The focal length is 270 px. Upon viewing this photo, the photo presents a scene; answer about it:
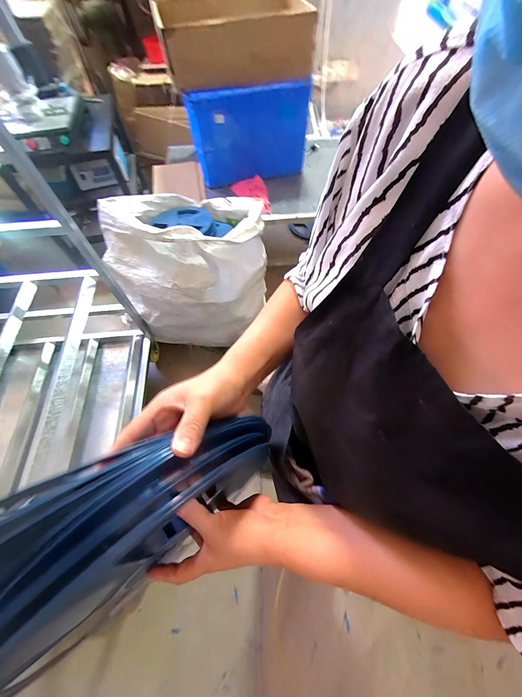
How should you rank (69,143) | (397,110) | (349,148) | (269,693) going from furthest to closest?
(69,143)
(269,693)
(349,148)
(397,110)

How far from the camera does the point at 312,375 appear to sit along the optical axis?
0.858 ft

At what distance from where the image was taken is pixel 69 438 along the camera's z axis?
110.4 cm

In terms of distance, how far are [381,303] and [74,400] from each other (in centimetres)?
130.1

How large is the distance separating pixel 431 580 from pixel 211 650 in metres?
1.135

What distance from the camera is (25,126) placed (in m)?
1.281

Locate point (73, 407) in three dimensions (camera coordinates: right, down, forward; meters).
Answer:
(-0.783, 0.246, 1.124)

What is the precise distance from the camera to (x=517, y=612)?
195mm

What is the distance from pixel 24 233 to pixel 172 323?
55.4 centimetres

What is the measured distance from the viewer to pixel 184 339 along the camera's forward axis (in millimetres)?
1311

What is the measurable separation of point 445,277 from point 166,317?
3.724ft

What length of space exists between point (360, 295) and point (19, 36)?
2267 millimetres

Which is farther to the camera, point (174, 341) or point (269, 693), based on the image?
point (174, 341)

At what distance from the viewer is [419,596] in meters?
0.224

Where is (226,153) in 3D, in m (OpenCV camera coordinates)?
(-0.168, -0.956, 1.325)

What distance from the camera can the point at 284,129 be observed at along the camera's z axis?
4.435 ft

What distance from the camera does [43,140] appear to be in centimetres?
116.1

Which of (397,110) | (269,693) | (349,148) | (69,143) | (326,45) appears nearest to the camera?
(397,110)

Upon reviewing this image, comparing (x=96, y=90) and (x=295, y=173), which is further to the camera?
(x=96, y=90)

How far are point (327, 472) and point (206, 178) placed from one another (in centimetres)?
155.4

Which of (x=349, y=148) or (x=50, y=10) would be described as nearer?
(x=349, y=148)

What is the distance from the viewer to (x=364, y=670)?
2.986ft

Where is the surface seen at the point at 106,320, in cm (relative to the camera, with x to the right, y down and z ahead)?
(-85.5, -15.6, 149.3)
